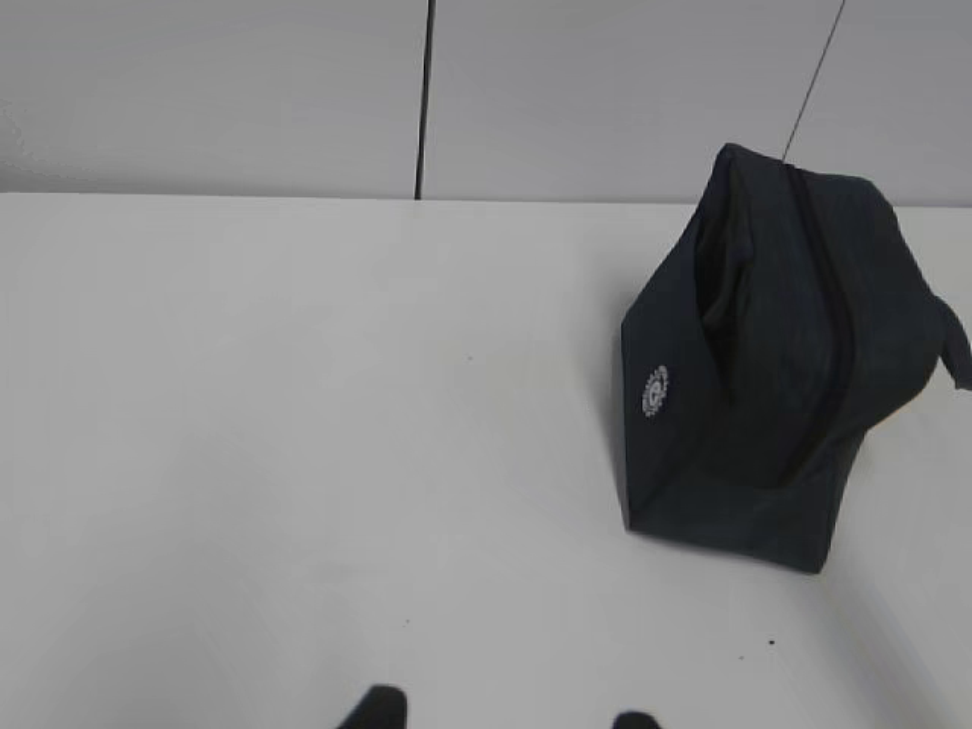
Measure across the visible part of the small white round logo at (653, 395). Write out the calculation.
Actual size ≈ 3.8 cm
Endpoints: (647, 416), (663, 366)
Apparent size = √((663 − 647)² + (416 − 366)²) = 52 px
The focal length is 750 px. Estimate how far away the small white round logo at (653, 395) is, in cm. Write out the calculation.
Depth = focal length × actual size ÷ apparent size = 750 × 3.8 ÷ 52 = 54.8 cm
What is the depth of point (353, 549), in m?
0.48
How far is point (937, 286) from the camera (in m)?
0.79
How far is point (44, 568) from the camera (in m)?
0.45
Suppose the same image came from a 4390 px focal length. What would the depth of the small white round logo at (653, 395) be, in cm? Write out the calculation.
Depth = focal length × actual size ÷ apparent size = 4390 × 3.8 ÷ 52 = 320.8 cm
